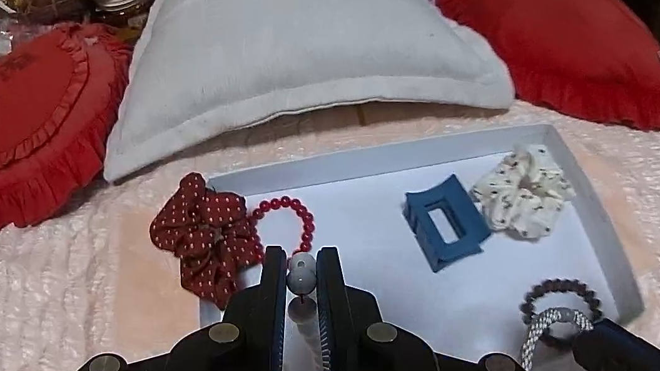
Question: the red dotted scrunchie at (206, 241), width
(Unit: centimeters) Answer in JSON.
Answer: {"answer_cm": 8}

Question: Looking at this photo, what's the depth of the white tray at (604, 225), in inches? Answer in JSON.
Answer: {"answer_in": 10}

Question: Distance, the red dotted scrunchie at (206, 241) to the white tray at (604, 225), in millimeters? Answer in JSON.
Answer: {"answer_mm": 331}

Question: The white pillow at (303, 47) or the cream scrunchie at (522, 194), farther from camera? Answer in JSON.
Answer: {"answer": "white pillow"}

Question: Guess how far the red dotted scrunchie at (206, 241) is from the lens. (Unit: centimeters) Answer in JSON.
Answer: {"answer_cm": 26}

